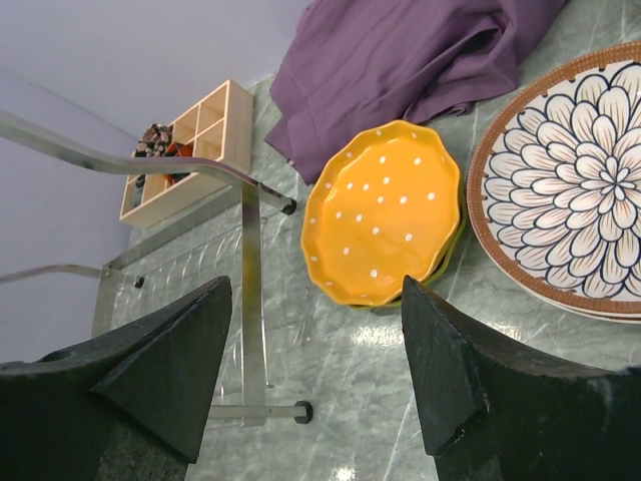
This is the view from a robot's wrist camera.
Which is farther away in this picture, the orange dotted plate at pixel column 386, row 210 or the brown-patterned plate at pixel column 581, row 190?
The orange dotted plate.
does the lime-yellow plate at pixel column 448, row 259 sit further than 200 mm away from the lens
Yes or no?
Yes.
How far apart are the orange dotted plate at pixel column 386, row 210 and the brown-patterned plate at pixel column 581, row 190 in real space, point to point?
Around 171 mm.
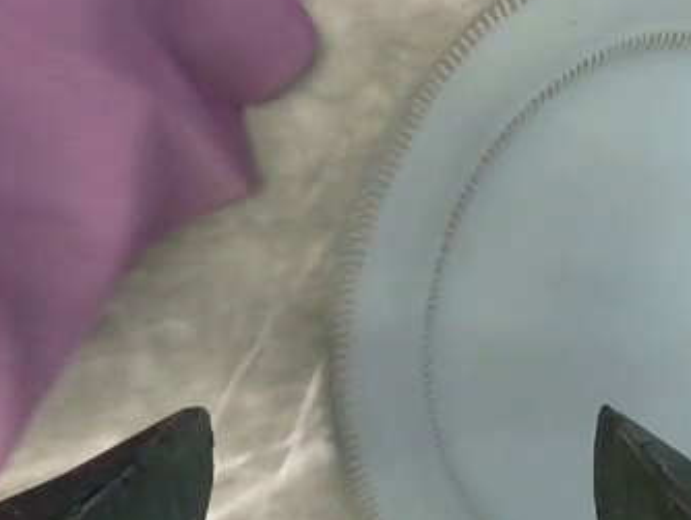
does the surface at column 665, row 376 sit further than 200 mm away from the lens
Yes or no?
Yes.
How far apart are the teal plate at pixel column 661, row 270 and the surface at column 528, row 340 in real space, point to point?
Around 49 mm.
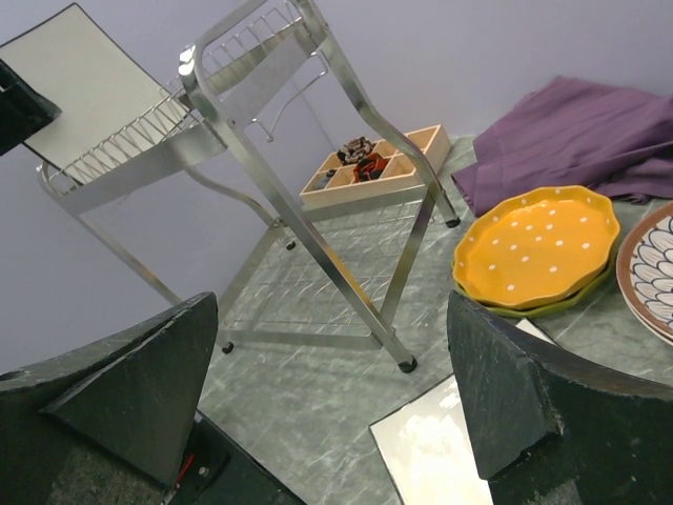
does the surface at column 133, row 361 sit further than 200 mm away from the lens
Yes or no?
No.
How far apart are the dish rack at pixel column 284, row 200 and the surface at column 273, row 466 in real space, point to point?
Around 355 mm.
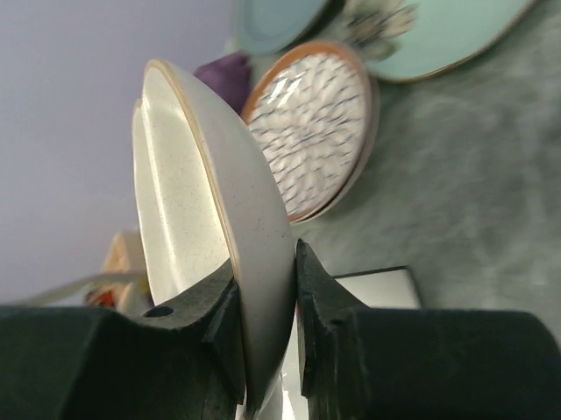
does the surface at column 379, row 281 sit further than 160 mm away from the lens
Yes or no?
Yes.
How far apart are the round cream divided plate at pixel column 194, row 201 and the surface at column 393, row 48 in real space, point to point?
Around 264 mm.
